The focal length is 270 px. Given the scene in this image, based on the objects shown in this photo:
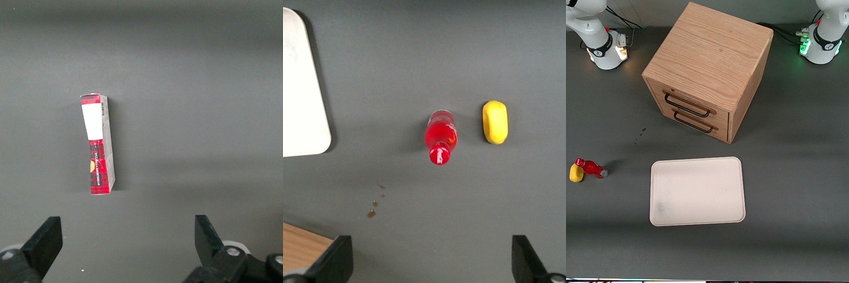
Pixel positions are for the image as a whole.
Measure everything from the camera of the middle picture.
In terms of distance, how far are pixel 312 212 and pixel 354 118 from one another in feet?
0.783

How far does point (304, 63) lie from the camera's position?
1.674 ft

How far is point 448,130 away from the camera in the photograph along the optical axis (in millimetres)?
406

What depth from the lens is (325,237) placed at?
2.051ft

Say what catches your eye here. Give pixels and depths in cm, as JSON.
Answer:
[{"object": "coke bottle", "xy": [440, 136], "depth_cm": 38.1}]

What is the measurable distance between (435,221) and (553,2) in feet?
1.586

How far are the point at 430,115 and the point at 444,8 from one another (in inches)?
7.47

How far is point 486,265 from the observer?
2.054 feet

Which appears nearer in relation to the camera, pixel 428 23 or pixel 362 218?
pixel 428 23

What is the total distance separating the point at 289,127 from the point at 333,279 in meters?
0.493

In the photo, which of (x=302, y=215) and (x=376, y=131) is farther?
(x=302, y=215)

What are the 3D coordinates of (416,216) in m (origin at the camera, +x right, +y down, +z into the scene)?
(-0.017, 0.165, 0.597)

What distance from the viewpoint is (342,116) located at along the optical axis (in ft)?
1.766

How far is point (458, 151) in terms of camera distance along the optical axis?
21.40 inches

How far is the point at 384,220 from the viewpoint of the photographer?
1.982ft

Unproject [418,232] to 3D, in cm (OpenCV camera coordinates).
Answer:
(-1.3, 20.4, 60.9)

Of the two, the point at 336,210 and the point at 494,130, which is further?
the point at 336,210

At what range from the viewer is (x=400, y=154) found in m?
0.554
